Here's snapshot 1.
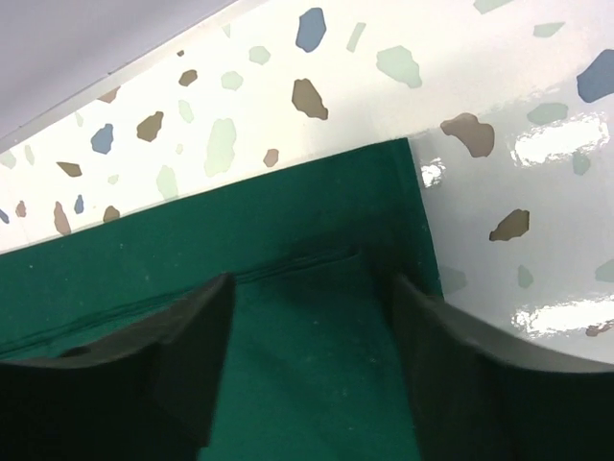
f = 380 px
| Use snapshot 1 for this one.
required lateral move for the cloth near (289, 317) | left |
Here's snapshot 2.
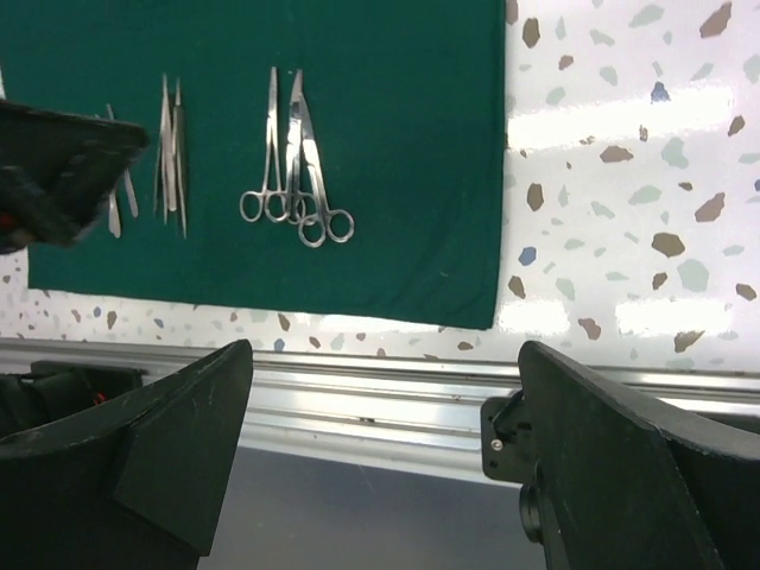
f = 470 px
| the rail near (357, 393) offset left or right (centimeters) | 2.9 left |
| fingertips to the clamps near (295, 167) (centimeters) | 31.6 |
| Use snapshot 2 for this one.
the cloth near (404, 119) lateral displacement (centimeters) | 1.3 right |
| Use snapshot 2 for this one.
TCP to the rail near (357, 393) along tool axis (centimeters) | 12.8 |
